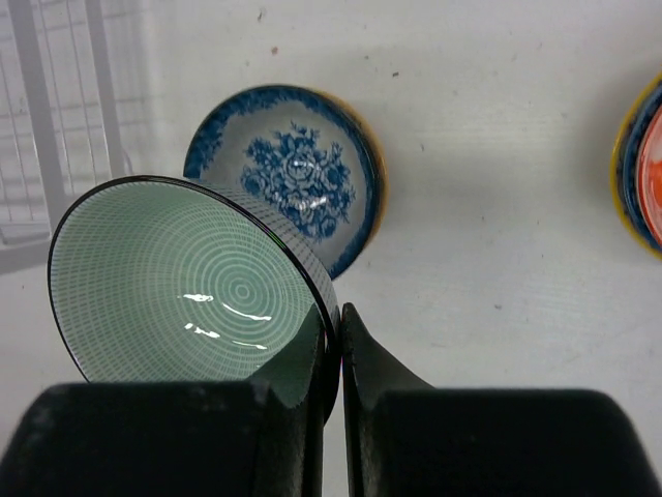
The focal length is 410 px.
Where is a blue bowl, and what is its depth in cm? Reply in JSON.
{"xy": [281, 144], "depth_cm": 26.6}
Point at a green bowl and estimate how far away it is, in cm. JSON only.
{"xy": [182, 280], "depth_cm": 16.8}
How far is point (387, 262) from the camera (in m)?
0.309
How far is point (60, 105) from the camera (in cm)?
37.0
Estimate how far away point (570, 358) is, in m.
0.283
